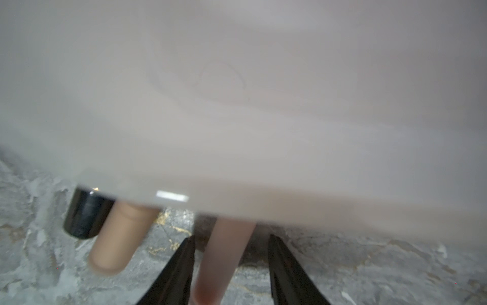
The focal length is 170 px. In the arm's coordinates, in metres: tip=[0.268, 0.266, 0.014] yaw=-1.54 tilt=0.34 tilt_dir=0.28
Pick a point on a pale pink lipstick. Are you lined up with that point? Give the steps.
Pale pink lipstick: at (223, 261)
Spot straight below the gripper: (242, 248)
Gap right in the image ≈ -0.010 m
Gap up in the image ≈ 0.001 m
Image right, in the arm's axes = (cos(yaw), sin(yaw)) = (cos(-1.54), sin(-1.54)) = (0.031, -1.000)
Image up, in the arm's axes = (-sin(yaw), cos(yaw)) = (1.000, 0.031)
Move = gap right × image right + gap up × image up = -0.010 × (0.031, -1.000) + 0.001 × (1.000, 0.031) = (0.001, 0.010) m
Target = tip + move = (0.268, 0.266) + (0.001, 0.010) = (0.269, 0.276) m
Length of the move = √(0.001² + 0.010²) = 0.010 m
Lined up (within 0.02 m)? 0.010 < 0.02, so yes
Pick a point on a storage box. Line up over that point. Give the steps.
Storage box: at (237, 105)
Spot straight below the gripper: (242, 248)
Gap right in the image ≈ -0.004 m
Gap up in the image ≈ 0.073 m
Image right, in the arm's axes = (cos(yaw), sin(yaw)) = (cos(-1.54), sin(-1.54)) = (0.031, -1.000)
Image up, in the arm's axes = (-sin(yaw), cos(yaw)) = (1.000, 0.031)
Move = gap right × image right + gap up × image up = -0.004 × (0.031, -1.000) + 0.073 × (1.000, 0.031) = (0.073, 0.006) m
Target = tip + move = (0.268, 0.266) + (0.073, 0.006) = (0.341, 0.272) m
Length of the move = √(0.073² + 0.006²) = 0.073 m
Lined up to begin with (within 0.02 m)? 0.073 ≥ 0.02, so no
